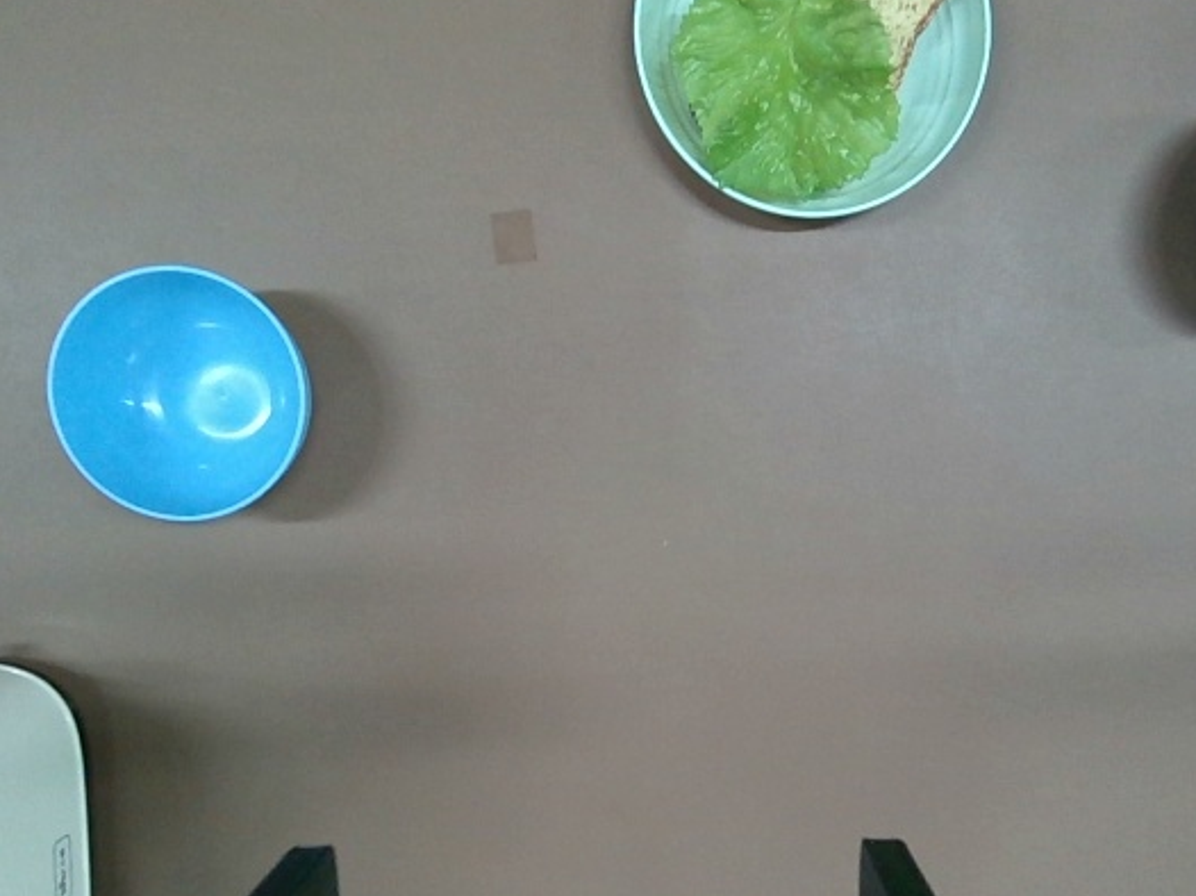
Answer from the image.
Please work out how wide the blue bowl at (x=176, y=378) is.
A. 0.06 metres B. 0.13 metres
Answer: B
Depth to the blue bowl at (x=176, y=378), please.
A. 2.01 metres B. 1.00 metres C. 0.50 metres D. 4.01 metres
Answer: C
